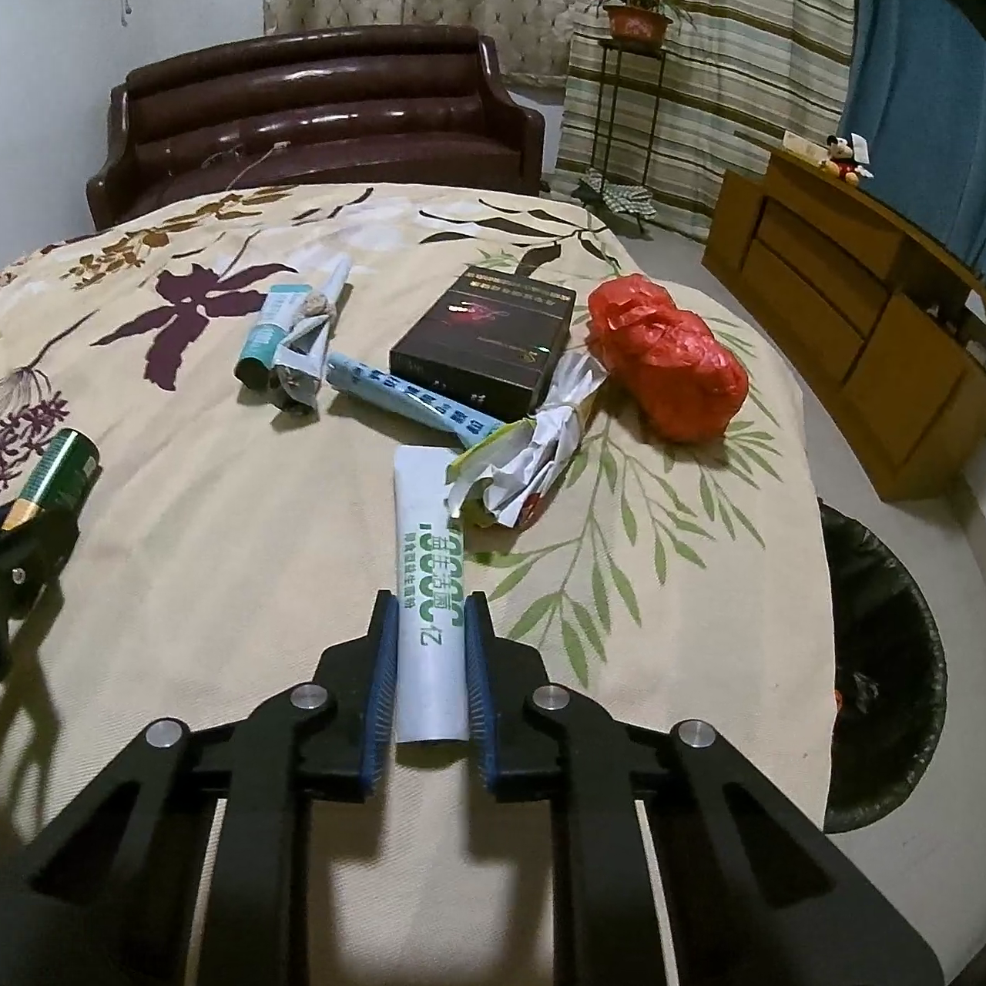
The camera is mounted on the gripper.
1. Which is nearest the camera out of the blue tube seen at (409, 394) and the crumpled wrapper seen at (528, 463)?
crumpled wrapper
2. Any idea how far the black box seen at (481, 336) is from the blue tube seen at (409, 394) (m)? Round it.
0.04
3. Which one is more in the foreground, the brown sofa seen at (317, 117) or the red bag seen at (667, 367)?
red bag
